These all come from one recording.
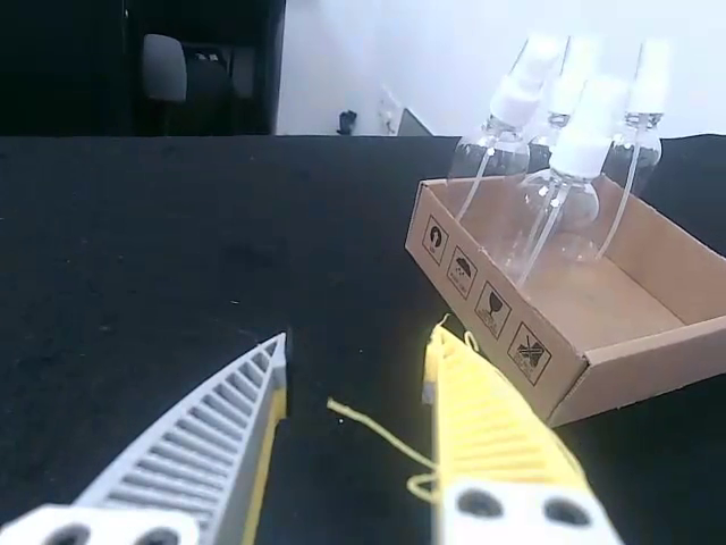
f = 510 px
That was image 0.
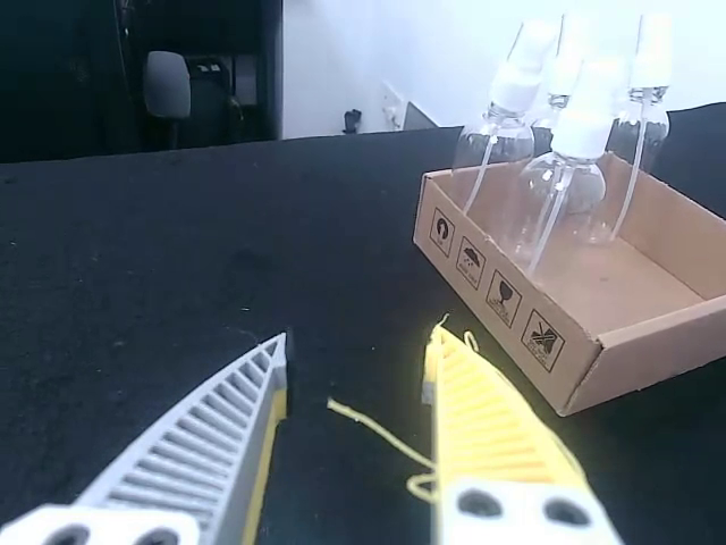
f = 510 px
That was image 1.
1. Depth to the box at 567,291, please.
about 313 mm
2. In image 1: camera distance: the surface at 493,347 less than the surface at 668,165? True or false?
true
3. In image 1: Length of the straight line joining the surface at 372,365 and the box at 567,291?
about 135 mm
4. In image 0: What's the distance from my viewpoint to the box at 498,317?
about 259 mm
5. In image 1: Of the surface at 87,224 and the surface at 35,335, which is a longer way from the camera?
the surface at 87,224
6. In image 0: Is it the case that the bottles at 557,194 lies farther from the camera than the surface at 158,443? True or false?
true
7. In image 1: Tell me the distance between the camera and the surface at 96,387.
about 242 mm
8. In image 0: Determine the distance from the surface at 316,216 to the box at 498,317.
about 159 mm
